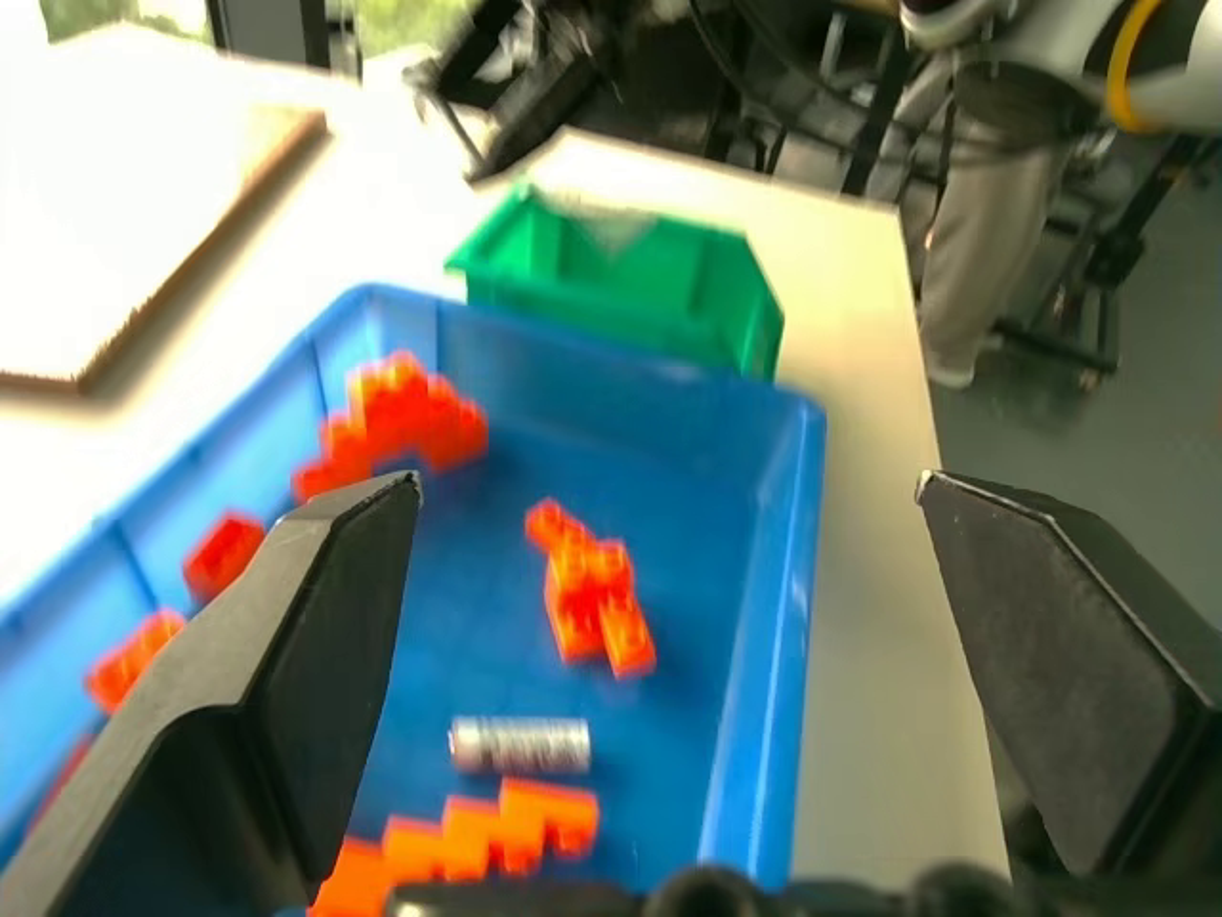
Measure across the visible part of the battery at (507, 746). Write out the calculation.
True size ≈ 4.4 cm
Endpoints: (449, 746), (590, 746)
Apparent size = 590 - 449 = 141 px
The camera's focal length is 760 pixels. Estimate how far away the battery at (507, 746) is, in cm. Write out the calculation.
Depth = focal length * true size / apparent size = 760 * 4.4 / 141 = 23.7 cm
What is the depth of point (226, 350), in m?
0.390
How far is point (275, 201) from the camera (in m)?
0.518
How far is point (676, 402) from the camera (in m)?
0.328
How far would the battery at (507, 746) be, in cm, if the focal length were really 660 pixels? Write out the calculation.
Depth = focal length * true size / apparent size = 660 * 4.4 / 141 = 20.6 cm
